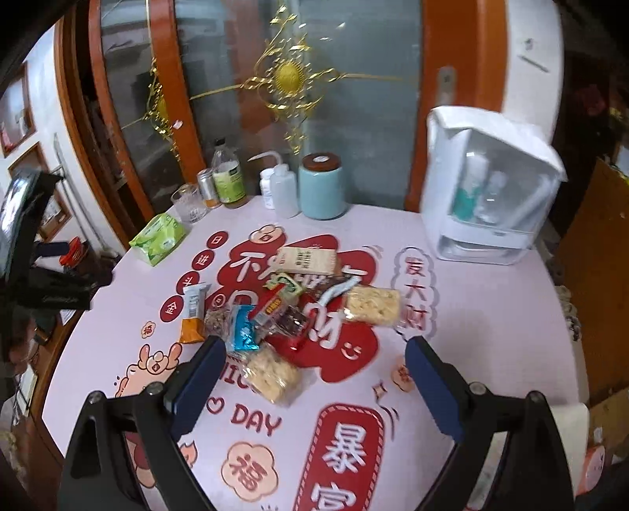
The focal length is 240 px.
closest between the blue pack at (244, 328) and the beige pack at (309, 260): The blue pack
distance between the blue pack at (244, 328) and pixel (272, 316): 4.7 cm
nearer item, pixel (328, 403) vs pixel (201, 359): Pixel (201, 359)
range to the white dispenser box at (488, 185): 33.0 cm
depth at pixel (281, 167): 50.1 cm
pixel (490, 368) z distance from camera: 29.2 cm
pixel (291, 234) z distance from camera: 53.2 cm
